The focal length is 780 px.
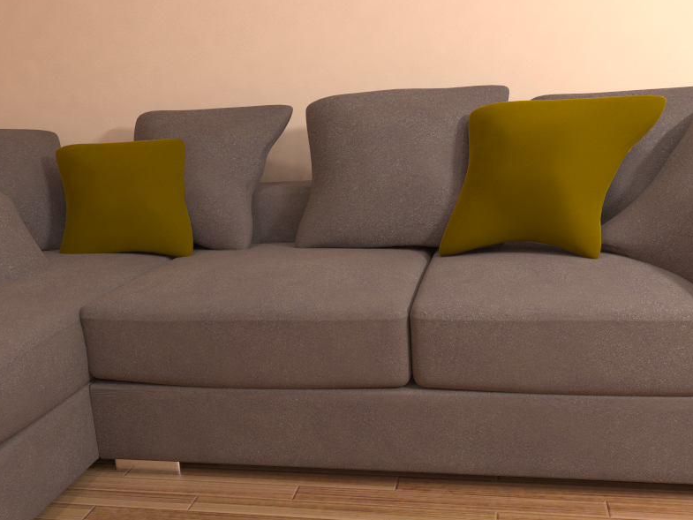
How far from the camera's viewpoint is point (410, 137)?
2.81 metres

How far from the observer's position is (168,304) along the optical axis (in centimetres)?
229

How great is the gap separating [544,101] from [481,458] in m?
1.22

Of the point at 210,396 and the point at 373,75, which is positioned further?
the point at 373,75

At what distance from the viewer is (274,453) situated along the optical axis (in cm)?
230

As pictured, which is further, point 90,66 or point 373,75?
point 90,66

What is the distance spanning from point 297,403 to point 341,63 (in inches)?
68.9

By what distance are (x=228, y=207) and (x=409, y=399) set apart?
1224 mm

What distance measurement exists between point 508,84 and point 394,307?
61.9 inches

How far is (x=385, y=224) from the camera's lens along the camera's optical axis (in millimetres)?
2803

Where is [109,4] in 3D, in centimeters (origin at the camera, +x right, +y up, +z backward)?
(-109, 117, -358)

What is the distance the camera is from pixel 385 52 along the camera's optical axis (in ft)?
11.2

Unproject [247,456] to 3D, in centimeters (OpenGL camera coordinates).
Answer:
(-30, -59, -232)

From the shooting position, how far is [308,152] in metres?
3.56

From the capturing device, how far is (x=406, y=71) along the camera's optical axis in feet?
11.2

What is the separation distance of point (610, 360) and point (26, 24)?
10.1ft

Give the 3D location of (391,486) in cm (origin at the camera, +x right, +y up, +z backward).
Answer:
(13, -66, -227)

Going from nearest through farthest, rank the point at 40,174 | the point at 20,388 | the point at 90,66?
the point at 20,388, the point at 40,174, the point at 90,66

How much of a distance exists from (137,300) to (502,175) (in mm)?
1210

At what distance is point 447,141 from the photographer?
2801 mm

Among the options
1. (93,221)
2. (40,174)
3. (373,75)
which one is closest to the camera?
(93,221)

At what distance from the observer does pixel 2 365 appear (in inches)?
77.2

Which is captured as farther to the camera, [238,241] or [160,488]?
[238,241]
